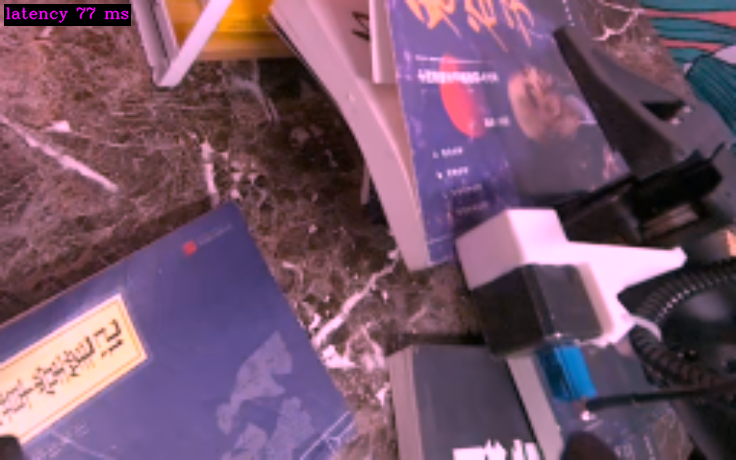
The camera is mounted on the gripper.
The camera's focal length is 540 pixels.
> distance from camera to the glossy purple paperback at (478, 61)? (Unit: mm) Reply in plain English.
Roughly 275 millimetres from the viewpoint.
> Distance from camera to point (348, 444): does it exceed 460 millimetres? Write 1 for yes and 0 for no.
0
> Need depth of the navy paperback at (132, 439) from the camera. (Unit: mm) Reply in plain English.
About 234 millimetres from the camera.
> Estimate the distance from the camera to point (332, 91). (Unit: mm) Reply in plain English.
Maybe 247 millimetres.
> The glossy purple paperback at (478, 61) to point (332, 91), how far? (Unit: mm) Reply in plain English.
About 79 millimetres apart.
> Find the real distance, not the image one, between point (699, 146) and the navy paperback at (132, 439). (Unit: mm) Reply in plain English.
It comes to 267 millimetres.
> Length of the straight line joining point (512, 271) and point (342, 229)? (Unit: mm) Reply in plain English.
My estimate is 153 millimetres.
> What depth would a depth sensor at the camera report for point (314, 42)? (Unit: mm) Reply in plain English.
Maybe 250 millimetres.
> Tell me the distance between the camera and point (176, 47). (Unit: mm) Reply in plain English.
That's 270 millimetres.
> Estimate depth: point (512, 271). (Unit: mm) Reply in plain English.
Point (512, 271) sits about 210 millimetres away.
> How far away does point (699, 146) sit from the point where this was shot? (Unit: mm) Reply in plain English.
Around 249 millimetres.
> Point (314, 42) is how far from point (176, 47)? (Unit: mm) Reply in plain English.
Best guess: 80 millimetres.
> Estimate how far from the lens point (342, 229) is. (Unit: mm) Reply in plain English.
I'd say 346 millimetres.
